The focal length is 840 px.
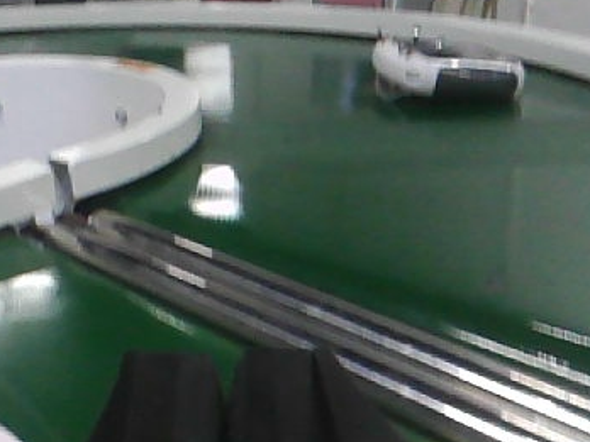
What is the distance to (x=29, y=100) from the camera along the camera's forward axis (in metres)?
1.105

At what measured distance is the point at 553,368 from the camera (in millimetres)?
466

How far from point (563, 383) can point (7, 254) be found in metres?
0.388

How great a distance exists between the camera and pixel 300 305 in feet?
1.748

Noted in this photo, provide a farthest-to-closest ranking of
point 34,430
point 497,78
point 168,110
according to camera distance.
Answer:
1. point 497,78
2. point 168,110
3. point 34,430

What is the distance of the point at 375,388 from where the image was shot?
45.0 cm

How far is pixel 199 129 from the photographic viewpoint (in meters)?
0.862

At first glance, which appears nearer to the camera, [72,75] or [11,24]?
[72,75]

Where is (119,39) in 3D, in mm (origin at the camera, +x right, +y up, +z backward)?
(-309, 320, -1444)

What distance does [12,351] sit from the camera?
1.567 ft

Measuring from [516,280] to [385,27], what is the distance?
892mm

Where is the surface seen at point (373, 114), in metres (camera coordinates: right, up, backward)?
(0.088, 0.120, -0.948)

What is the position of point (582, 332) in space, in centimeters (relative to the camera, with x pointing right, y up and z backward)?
(16.2, -6.4, -49.7)

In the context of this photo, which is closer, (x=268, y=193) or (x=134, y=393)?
(x=134, y=393)

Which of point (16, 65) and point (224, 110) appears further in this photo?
point (16, 65)

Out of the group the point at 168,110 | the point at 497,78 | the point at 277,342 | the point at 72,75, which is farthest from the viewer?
the point at 72,75

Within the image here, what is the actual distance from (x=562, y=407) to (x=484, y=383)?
0.040 meters

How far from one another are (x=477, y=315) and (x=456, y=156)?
0.311 meters

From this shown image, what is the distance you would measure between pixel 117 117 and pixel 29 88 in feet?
0.474

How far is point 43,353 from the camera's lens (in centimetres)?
47.8

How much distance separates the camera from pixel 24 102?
3.629 feet

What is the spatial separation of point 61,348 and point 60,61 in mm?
699

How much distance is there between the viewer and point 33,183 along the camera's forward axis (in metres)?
0.656
